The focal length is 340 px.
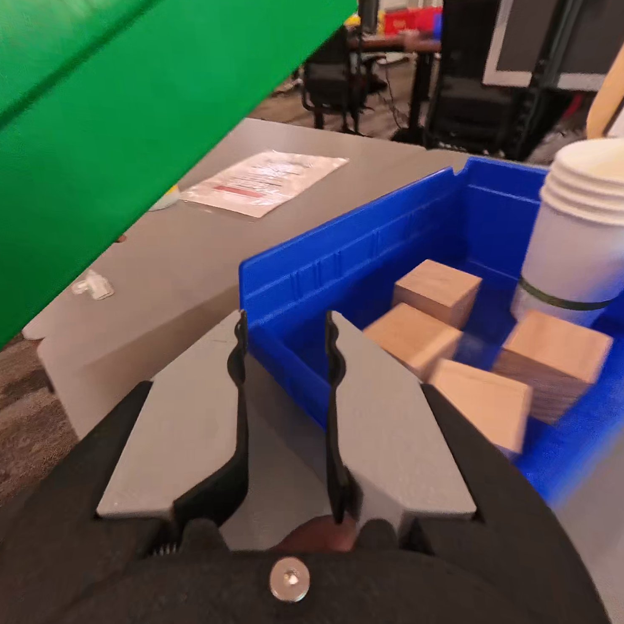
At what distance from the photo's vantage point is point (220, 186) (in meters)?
0.663

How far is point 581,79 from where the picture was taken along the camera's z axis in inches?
26.95

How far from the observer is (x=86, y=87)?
12.0cm

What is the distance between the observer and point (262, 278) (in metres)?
0.243

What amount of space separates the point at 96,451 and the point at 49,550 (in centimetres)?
2.0

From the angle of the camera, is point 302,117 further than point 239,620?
Yes

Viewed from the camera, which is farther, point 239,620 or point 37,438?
point 37,438

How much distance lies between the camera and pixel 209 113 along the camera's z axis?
15.6cm

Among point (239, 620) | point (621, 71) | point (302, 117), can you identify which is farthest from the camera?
point (302, 117)

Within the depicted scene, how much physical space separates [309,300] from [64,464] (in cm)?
22.9

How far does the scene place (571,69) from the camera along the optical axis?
0.688 meters

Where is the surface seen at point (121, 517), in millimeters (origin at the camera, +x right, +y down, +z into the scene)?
(-35, 37, 56)

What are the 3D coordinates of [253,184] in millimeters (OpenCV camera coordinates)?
(-115, -233, 655)

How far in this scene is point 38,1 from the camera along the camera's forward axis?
0.104 meters

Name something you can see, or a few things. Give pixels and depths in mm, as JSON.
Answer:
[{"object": "blue bin", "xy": [343, 256], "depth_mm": 292}]

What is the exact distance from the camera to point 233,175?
0.701 meters

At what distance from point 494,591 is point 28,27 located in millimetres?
176

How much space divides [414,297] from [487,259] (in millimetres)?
157
